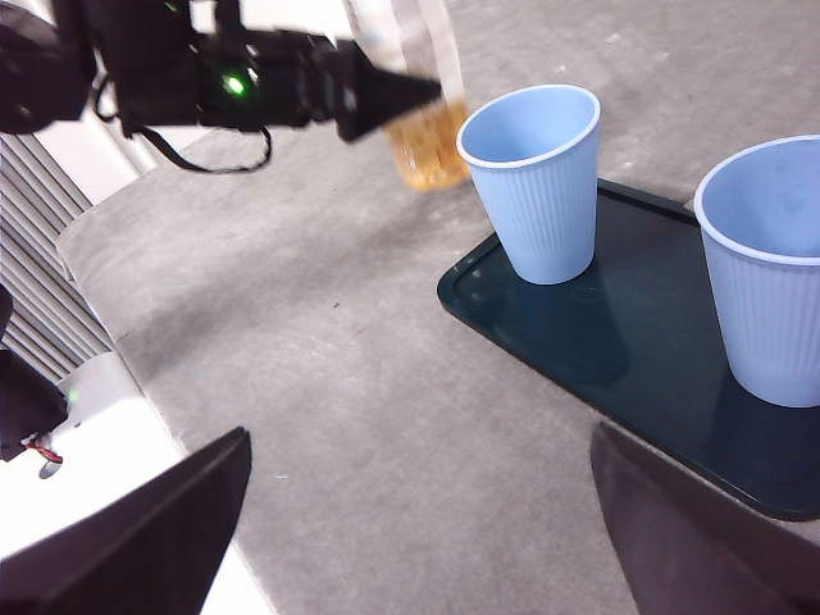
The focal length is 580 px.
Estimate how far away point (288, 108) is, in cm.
36.7
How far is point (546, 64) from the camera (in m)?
0.62
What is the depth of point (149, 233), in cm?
64.8
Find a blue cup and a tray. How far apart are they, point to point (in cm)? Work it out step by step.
Blue cup: at (528, 146), depth ≈ 37.6 cm
Tray: at (624, 333), depth ≈ 34.4 cm
Gap in the image plane ≈ 13.1 cm
Depth gap = 37.6 - 34.4 = 3.2 cm
Total distance = √(gap in the image plane² + depth gap²) = √(13.1² + 3.2²) = 13.5 cm
